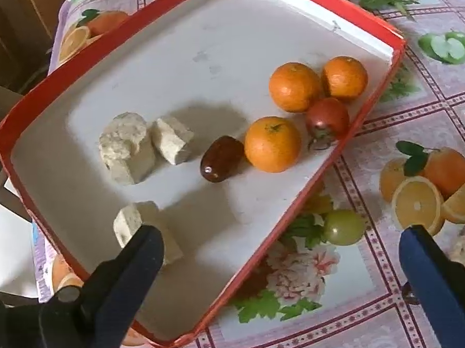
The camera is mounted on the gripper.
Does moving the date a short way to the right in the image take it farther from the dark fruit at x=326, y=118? no
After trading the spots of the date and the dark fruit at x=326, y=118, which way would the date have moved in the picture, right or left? right
